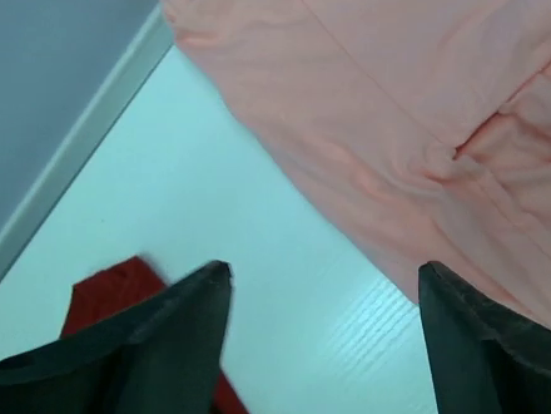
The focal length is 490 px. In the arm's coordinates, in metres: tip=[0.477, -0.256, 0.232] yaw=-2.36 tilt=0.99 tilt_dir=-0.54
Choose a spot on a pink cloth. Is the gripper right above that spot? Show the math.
Pink cloth: pixel (400, 47)
Spot straight below the gripper: (435, 248)
Gap right in the image ~ -0.021 m
Gap up in the image ~ 0.142 m
Image right, in the arm's axes = (cos(yaw), sin(yaw)) = (cos(-2.36), sin(-2.36)) = (-0.710, -0.704)
Image up, in the arm's axes = (-sin(yaw), cos(yaw)) = (0.704, -0.710)
Move = gap right * image right + gap up * image up = -0.021 * (-0.710, -0.704) + 0.142 * (0.704, -0.710) = (0.115, -0.086) m
New position = tip + move = (0.477, -0.256) + (0.115, -0.086) = (0.592, -0.342) m
Length of the move = sqrt(0.115**2 + (-0.086)**2) = 0.144 m
Lined up (within 0.02 m)? 0.144 >= 0.02, so no
